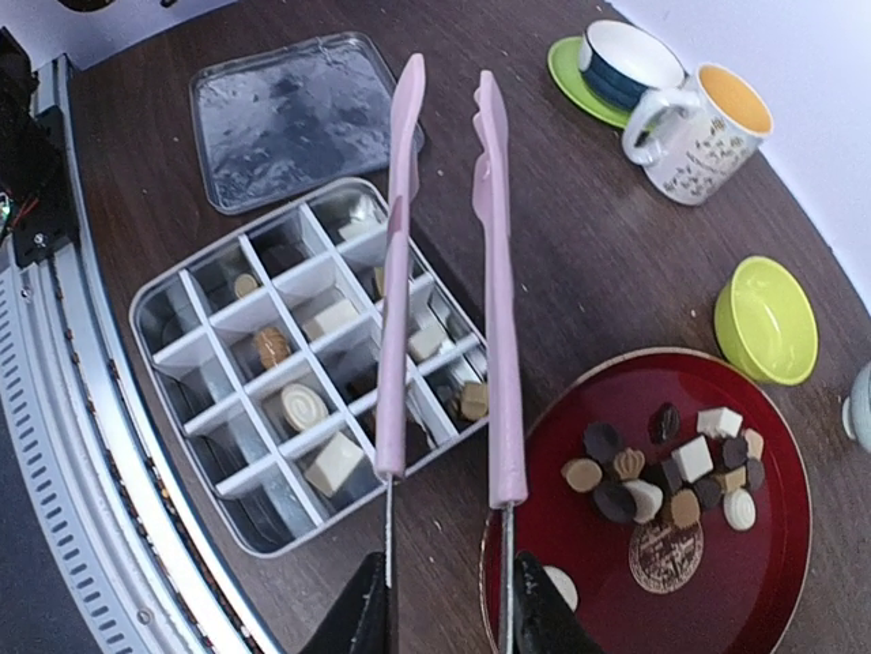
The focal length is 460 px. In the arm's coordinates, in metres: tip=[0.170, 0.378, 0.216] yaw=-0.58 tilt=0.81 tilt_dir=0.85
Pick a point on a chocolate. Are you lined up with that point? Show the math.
Chocolate: at (603, 443)
Spot straight below the gripper: (404, 527)
Error right in the image ~ 0.132 m
Error up in the image ~ 0.050 m
Image right, in the arm's axes = (cos(yaw), sin(yaw)) = (cos(-0.58), sin(-0.58)) = (0.836, -0.548)
Image up, in the arm's axes = (-sin(yaw), cos(yaw)) = (0.548, 0.836)
Move = error right * image right + error up * image up = 0.132 * (0.836, -0.548) + 0.050 * (0.548, 0.836) = (0.138, -0.031) m
Goal = tip + move = (0.170, 0.378) + (0.138, -0.031) = (0.308, 0.347) m
Distance to move = sqrt(0.138**2 + (-0.031)**2) = 0.141 m
Lined up (within 0.02 m)? 0.141 >= 0.02, so no
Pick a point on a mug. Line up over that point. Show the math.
Mug: at (712, 123)
Spot straight below the gripper: (404, 527)
Error right in the image ~ 0.238 m
Error up in the image ~ 0.281 m
Image right, in the arm's axes = (cos(yaw), sin(yaw)) = (cos(-0.58), sin(-0.58)) = (0.836, -0.548)
Image up, in the arm's axes = (-sin(yaw), cos(yaw)) = (0.548, 0.836)
Move = error right * image right + error up * image up = 0.238 * (0.836, -0.548) + 0.281 * (0.548, 0.836) = (0.353, 0.104) m
Goal = tip + move = (0.170, 0.378) + (0.353, 0.104) = (0.523, 0.482) m
Distance to move = sqrt(0.353**2 + 0.104**2) = 0.368 m
Lined up before moving (within 0.02 m)? 0.368 >= 0.02, so no
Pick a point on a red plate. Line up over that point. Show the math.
Red plate: at (736, 605)
Spot straight below the gripper: (404, 527)
Error right in the image ~ 0.269 m
Error up in the image ~ -0.099 m
Image right, in the arm's axes = (cos(yaw), sin(yaw)) = (cos(-0.58), sin(-0.58)) = (0.836, -0.548)
Image up, in the arm's axes = (-sin(yaw), cos(yaw)) = (0.548, 0.836)
Move = error right * image right + error up * image up = 0.269 * (0.836, -0.548) + (-0.099) * (0.548, 0.836) = (0.171, -0.230) m
Goal = tip + move = (0.170, 0.378) + (0.171, -0.230) = (0.341, 0.148) m
Distance to move = sqrt(0.171**2 + (-0.230)**2) = 0.287 m
Lined up before moving (within 0.02 m)? 0.287 >= 0.02, so no
